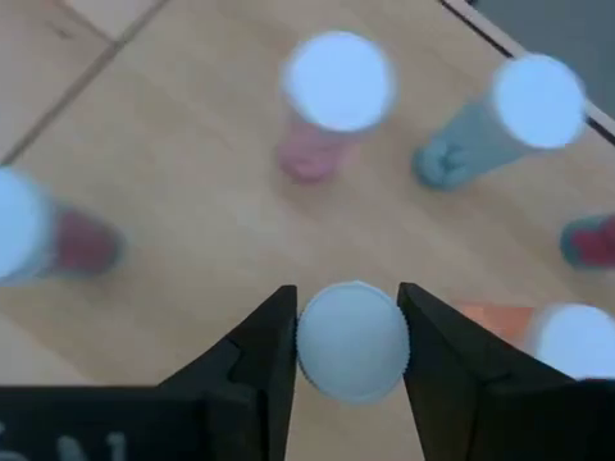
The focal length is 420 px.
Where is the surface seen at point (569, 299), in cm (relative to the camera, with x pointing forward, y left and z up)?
(17.0, -10.8, -2.8)

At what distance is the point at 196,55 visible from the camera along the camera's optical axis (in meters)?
0.164

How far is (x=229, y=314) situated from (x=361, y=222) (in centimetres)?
6.2

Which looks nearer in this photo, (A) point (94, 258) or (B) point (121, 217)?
(A) point (94, 258)

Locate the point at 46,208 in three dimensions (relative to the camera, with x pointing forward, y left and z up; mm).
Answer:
(94, 60, 5)

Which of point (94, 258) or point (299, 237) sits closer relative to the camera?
point (94, 258)

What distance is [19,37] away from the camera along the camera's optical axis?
200 millimetres

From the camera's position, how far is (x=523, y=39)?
119.4 centimetres

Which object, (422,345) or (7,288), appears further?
(7,288)

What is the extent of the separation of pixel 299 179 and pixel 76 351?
0.129m

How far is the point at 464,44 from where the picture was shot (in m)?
0.179

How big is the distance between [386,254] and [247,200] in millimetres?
58

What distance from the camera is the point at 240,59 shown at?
16.6 cm

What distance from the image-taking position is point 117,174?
0.154 metres

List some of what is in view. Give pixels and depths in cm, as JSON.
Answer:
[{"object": "white-capped bottle", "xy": [352, 339], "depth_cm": 9.2}]

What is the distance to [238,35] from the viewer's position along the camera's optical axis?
16.7 cm

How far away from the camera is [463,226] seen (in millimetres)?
169

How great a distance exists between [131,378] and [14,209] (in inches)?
4.81
